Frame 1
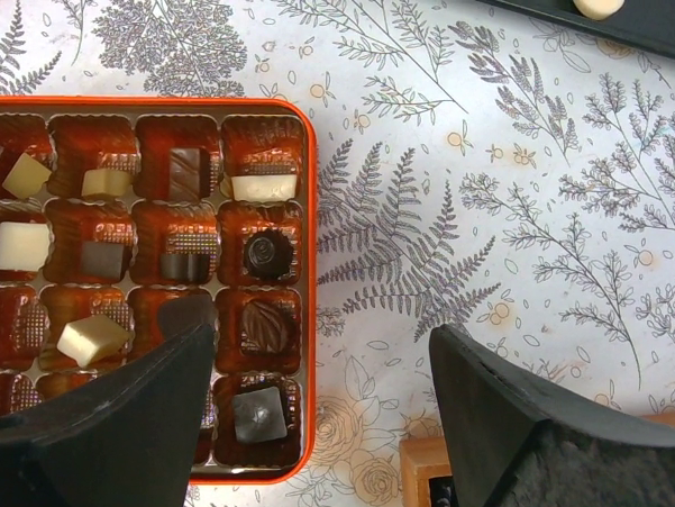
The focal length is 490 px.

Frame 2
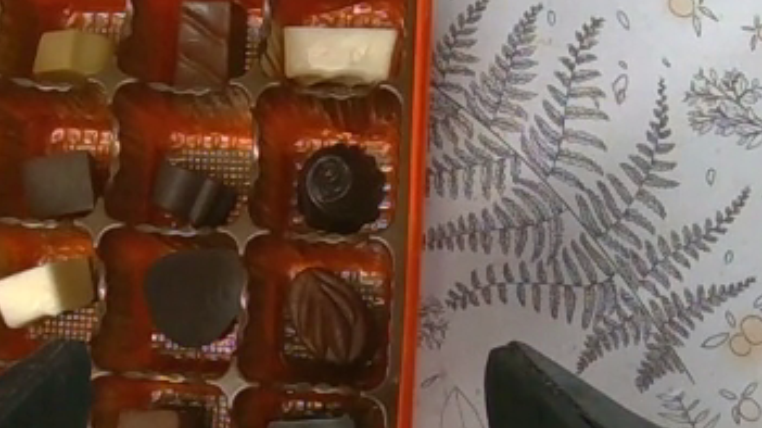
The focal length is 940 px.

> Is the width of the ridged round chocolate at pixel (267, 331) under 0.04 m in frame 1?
yes
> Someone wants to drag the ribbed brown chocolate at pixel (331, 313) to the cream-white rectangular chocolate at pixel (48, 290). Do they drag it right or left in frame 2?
left
